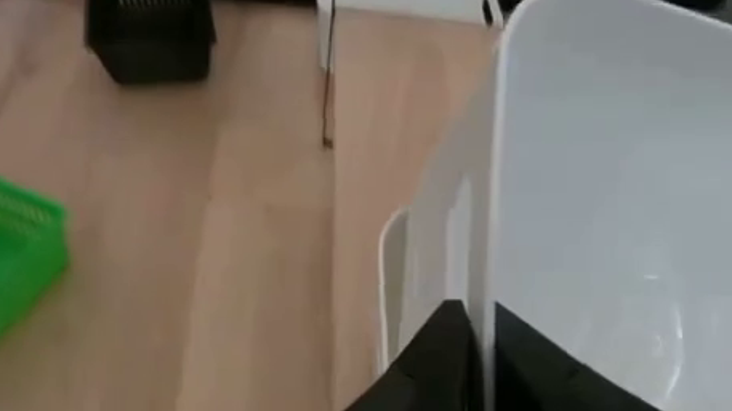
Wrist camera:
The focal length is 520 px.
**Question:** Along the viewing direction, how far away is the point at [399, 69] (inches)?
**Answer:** 14.5

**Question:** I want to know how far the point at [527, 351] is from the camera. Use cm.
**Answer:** 7.6

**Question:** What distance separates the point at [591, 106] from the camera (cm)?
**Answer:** 16.8

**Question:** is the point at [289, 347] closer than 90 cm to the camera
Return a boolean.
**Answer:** True

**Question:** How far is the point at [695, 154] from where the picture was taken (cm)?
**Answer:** 18.2

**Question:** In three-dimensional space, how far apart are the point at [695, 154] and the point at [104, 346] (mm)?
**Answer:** 382

